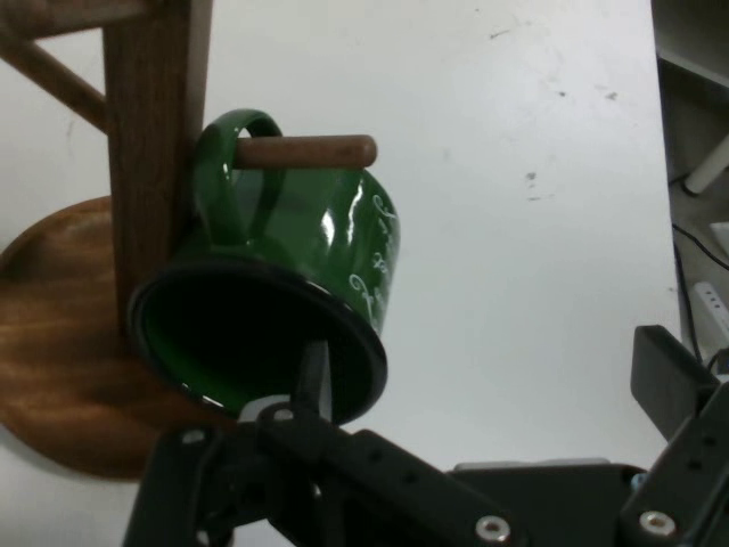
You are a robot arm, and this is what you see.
What distance separates the spot at (131, 40) from the camera?
Estimated at 178 mm.
For the spot at (586, 269) and the spot at (427, 37), whose distance to the camera is larger?
The spot at (427, 37) is the farther one.
Please compare the spot at (445, 269) and the spot at (431, 26) and say which is nearer to the camera.
Going with the spot at (445, 269).
distance from camera to the spot at (346, 87)?
I'd say 469 mm.
